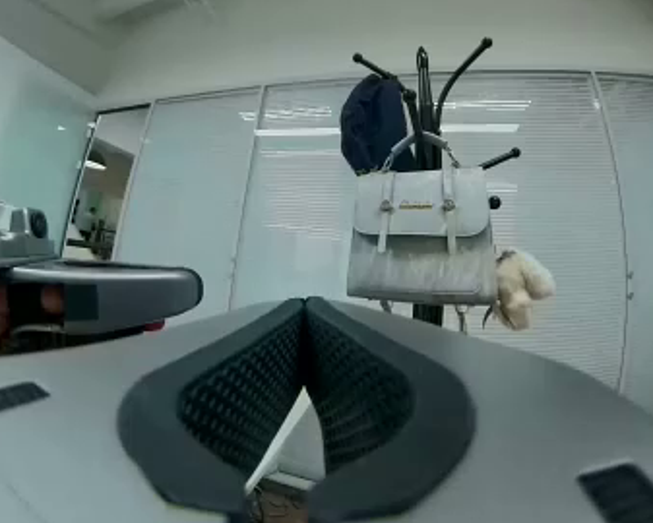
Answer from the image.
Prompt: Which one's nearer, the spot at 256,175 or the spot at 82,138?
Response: the spot at 256,175

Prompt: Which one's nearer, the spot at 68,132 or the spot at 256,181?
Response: the spot at 256,181

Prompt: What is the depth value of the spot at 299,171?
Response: about 168 centimeters

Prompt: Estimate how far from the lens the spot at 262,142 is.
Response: about 174 centimeters

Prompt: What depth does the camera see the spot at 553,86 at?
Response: about 129 centimeters

